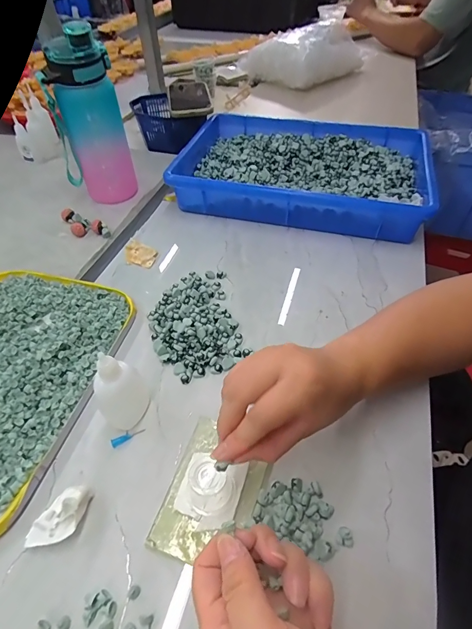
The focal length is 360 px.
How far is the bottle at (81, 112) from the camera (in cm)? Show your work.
Opposite edges: (64, 24), (118, 203)
Physical span ≈ 26.7 cm
Span in pixels = √((118 - 64)² + (203 - 24)²) = 187 px
Distance from the camera = focal length · physical span / span in pixels = 360 · 26.7 / 187 = 51.4 cm
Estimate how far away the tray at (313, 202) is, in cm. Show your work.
Opposite edges: (163, 172), (437, 195)
Physical span ≈ 43.4 cm
Span in pixels = √((437 - 163)² + (195 - 172)²) = 275 px
Distance from the camera = focal length · physical span / span in pixels = 360 · 43.4 / 275 = 56.8 cm
